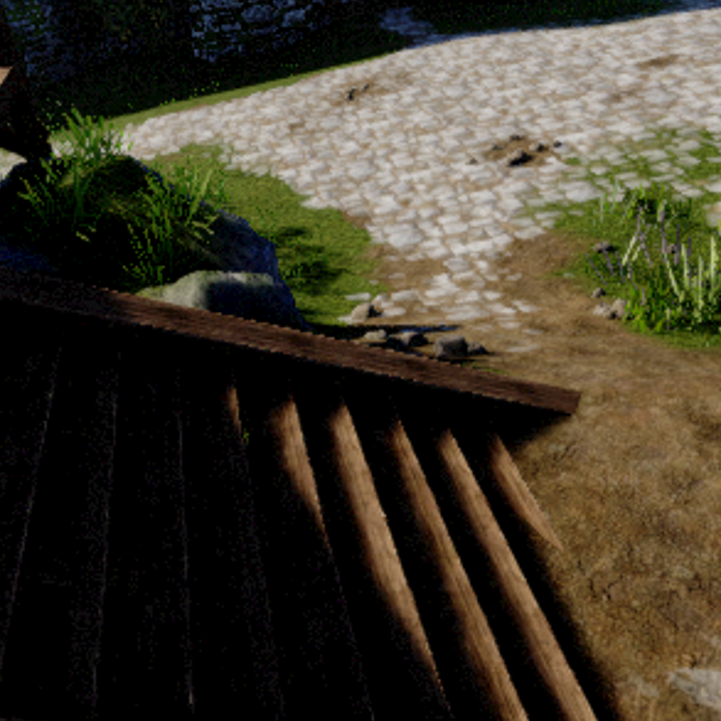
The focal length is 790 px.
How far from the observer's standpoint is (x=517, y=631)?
4538 millimetres

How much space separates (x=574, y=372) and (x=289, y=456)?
317 centimetres

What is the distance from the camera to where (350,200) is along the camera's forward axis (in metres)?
13.4

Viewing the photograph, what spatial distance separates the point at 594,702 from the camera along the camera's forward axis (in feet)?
14.3

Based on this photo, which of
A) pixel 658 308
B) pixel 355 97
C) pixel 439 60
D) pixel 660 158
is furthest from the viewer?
pixel 439 60

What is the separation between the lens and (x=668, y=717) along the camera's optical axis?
430 centimetres

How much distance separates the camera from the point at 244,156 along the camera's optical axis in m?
15.8

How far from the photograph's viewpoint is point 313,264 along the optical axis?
1188 centimetres

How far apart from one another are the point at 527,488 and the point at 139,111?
17.4m

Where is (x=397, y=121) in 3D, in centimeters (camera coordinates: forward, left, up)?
(1593, -73, 495)

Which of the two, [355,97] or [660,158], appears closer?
[660,158]

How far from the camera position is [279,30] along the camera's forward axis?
907 inches

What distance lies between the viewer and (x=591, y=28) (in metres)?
19.2

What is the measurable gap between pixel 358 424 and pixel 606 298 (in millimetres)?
5306

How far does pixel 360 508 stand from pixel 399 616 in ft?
2.32

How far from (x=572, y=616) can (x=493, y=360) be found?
10.1ft

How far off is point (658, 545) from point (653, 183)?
8528 millimetres

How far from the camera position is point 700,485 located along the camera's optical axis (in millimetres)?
5529

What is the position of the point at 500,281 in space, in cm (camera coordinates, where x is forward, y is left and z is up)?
(1074, -177, 111)

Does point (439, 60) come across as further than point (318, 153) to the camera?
Yes

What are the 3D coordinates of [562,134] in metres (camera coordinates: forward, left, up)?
(14.25, -3.50, 4.09)

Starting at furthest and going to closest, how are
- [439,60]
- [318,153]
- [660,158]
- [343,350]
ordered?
[439,60] > [318,153] > [660,158] > [343,350]

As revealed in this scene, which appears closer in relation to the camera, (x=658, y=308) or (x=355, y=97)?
(x=658, y=308)
